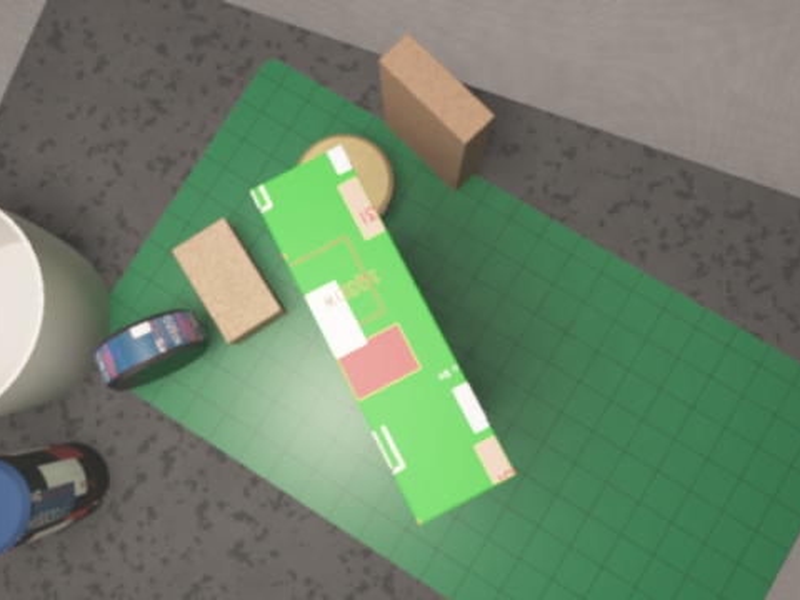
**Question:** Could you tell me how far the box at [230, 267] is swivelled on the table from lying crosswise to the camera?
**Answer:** About 57 degrees

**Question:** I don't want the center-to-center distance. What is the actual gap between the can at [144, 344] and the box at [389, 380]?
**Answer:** About 10.6 cm

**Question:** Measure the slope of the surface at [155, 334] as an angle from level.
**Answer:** About 28 degrees

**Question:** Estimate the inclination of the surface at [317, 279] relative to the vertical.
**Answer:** About 90 degrees

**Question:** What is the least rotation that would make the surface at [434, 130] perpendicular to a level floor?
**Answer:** About 0 degrees

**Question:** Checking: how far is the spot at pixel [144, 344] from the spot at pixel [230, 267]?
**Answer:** About 9.6 cm

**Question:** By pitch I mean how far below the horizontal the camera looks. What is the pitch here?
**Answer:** About 83 degrees

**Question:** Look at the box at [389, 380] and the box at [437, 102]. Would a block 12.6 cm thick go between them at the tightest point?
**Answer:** No

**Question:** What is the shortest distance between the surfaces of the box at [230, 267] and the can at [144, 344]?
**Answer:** About 1.0 cm

